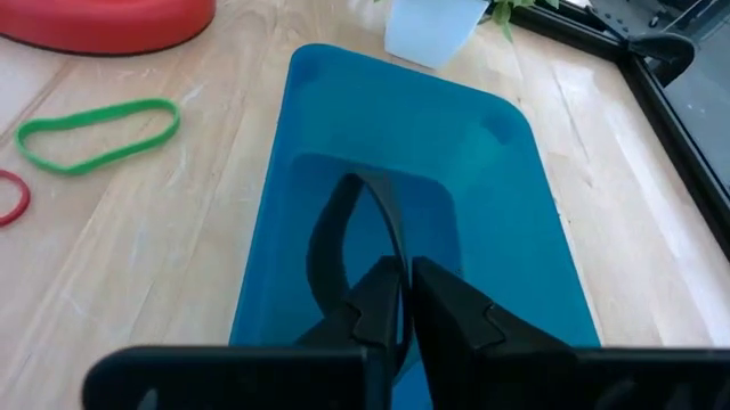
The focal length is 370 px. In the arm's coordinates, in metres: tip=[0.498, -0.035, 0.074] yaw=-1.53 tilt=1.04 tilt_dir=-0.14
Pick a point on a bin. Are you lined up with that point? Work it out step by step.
Bin: at (519, 228)
Where the gripper would land if it went straight down: (338, 347)
Offset right in the picture ≈ 0.079 m
Offset up in the picture ≈ 0.054 m
Picture right, in the arm's axes = (cos(yaw), sin(yaw)) = (cos(-1.53), sin(-1.53)) = (0.041, -0.999)
Picture up, in the arm's axes = (-sin(yaw), cos(yaw)) = (0.999, 0.041)
Move = offset right * picture right + offset up * picture up = 0.079 * (0.041, -0.999) + 0.054 * (0.999, 0.041) = (0.057, -0.077) m
New position = tip + move = (0.498, -0.035) + (0.057, -0.077) = (0.555, -0.112) m
Length of the move = sqrt(0.057^2 + (-0.077)^2) = 0.096 m
Lined up (within 0.02 m)? 0.096 >= 0.02, so no
